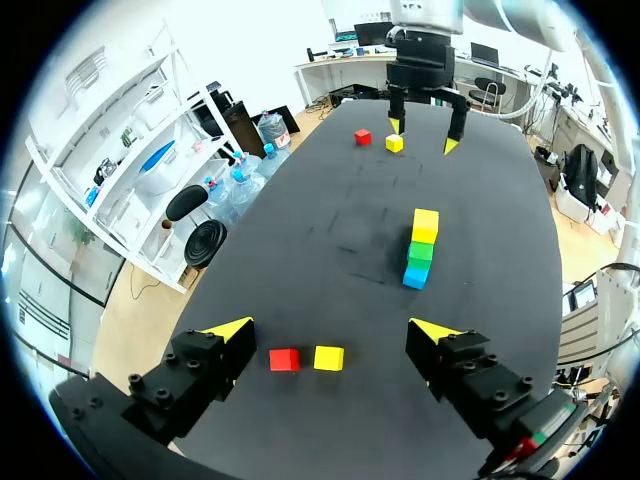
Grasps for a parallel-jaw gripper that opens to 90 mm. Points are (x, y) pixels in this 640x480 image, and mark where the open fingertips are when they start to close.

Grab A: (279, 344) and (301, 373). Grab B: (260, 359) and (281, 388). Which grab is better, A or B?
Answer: A

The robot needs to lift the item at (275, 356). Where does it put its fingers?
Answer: [[263, 350], [313, 373]]

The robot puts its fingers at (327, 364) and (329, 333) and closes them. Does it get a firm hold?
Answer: No

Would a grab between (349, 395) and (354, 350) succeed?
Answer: No

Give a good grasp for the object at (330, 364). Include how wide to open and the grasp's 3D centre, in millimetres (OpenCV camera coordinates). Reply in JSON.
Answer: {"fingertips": [[312, 357], [351, 359]], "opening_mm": 53, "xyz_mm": [2, 150, 249]}

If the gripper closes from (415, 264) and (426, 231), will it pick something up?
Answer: No

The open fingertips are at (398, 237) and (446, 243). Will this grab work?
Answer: Yes

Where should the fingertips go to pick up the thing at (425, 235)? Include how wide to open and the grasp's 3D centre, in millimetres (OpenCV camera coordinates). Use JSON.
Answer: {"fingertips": [[402, 243], [440, 250]], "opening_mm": 52, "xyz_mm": [115, 3, 248]}

